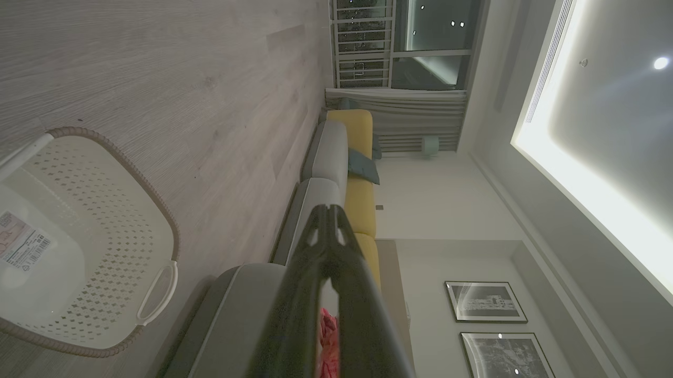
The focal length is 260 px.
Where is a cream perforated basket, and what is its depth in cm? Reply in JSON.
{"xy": [90, 231], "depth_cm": 44.8}
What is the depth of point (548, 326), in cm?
249.4
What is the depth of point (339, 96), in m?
4.15
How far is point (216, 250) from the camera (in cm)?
91.2
